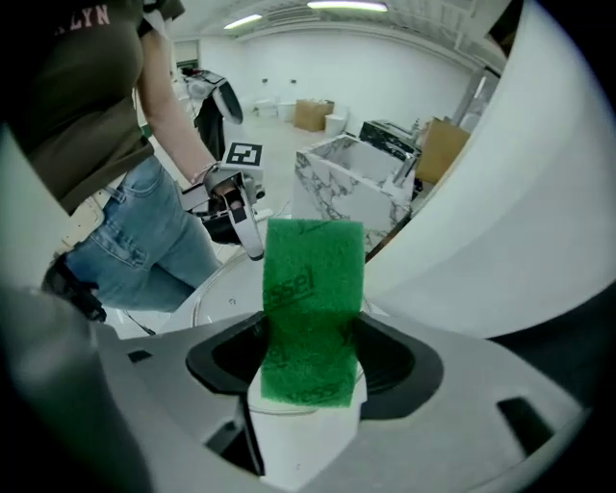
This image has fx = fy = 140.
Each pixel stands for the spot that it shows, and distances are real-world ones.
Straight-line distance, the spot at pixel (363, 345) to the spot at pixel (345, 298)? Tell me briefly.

Just about 0.032 metres.

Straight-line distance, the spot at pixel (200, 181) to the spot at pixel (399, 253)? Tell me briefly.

Just about 0.413 metres.

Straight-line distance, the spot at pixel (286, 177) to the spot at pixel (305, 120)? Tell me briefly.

Just about 2.104 metres.

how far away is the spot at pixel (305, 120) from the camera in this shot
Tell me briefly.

2.663 metres.

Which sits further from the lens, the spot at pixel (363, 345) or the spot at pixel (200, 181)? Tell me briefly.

The farther one is the spot at pixel (200, 181).

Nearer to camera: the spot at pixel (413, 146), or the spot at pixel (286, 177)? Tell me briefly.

The spot at pixel (413, 146) is closest.

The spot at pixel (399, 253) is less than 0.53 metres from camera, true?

Yes

